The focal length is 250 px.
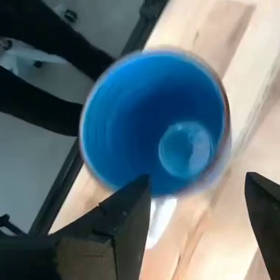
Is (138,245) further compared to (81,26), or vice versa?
(81,26)

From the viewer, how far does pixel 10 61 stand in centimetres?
148.5

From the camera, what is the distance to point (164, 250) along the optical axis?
221mm

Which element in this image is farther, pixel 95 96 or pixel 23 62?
pixel 23 62

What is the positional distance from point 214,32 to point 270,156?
13.6 centimetres

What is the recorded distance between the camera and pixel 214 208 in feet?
0.694

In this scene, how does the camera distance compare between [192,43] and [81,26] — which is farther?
[81,26]

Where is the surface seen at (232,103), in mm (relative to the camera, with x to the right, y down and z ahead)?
(86, -34, 225)

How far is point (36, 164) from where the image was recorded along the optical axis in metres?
1.435

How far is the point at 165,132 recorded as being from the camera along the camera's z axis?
0.232 meters

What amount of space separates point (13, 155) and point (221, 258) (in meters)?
1.516

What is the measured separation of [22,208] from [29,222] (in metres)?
0.088

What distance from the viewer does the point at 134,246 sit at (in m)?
0.076

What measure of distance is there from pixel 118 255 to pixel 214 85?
0.098 meters

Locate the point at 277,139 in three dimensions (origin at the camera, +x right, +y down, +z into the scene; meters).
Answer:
(0.119, 0.000, 0.203)

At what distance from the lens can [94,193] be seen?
0.259m

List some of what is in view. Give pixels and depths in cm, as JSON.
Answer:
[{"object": "blue mug", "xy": [155, 120], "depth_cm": 21.1}]

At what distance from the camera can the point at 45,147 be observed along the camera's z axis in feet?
4.694
